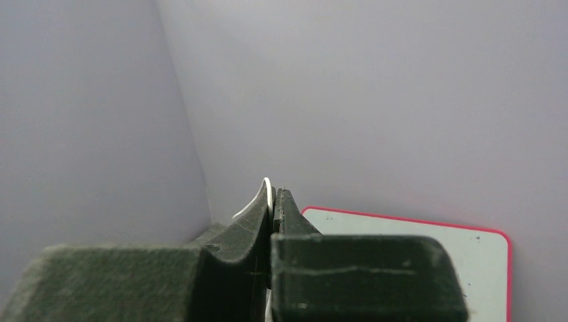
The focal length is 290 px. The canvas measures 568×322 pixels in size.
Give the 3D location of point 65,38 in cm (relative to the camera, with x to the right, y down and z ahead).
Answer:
(-48.2, -26.0, 61.8)

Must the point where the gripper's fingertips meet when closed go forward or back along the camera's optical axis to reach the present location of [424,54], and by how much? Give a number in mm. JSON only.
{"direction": "forward", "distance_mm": 348}

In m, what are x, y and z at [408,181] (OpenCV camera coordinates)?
(0.249, 0.045, 0.606)

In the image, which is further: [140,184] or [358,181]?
[140,184]

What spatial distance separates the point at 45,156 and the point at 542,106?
937 millimetres

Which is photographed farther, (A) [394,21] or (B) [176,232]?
(B) [176,232]

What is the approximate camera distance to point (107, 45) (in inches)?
27.14

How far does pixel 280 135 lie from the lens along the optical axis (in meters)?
0.749

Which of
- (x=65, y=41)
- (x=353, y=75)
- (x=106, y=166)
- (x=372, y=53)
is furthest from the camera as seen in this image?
(x=106, y=166)

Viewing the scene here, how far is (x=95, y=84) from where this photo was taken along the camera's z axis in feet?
2.237

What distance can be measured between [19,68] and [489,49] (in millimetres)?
849

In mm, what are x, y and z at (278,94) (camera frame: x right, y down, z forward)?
(-26, -157, 700)

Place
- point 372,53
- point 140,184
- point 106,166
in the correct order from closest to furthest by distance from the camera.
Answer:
point 372,53 < point 106,166 < point 140,184

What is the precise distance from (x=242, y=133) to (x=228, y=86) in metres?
0.133

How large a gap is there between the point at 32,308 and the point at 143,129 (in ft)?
2.844

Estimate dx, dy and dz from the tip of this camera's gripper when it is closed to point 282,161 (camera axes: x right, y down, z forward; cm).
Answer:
(-1.3, -1.4, 63.2)

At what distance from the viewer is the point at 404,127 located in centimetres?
56.6

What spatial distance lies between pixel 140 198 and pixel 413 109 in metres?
0.751

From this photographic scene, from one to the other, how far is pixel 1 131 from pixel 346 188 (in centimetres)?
72.2

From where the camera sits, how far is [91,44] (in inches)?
26.05

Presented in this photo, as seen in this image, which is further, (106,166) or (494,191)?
(106,166)

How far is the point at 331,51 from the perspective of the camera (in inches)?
23.06

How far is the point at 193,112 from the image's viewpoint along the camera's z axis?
2.965 feet

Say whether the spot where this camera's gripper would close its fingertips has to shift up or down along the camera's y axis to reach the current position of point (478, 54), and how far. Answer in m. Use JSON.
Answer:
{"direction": "up", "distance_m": 0.186}

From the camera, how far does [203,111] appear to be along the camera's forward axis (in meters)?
0.879

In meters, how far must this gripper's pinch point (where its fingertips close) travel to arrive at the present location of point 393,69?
0.472

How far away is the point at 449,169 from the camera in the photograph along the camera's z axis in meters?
0.551
